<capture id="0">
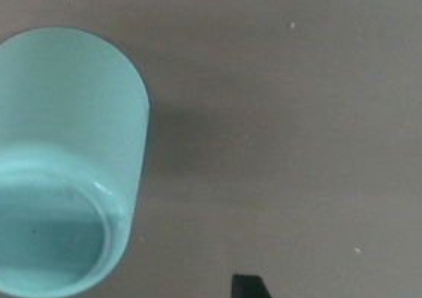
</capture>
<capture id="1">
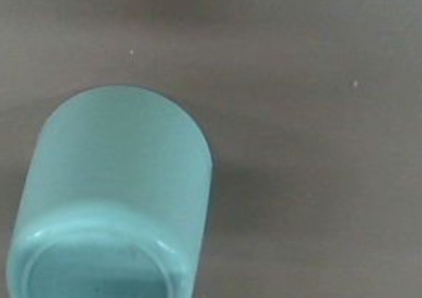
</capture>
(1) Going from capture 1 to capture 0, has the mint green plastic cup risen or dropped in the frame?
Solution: risen
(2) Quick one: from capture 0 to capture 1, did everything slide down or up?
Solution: down
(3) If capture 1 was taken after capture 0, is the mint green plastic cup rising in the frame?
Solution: no
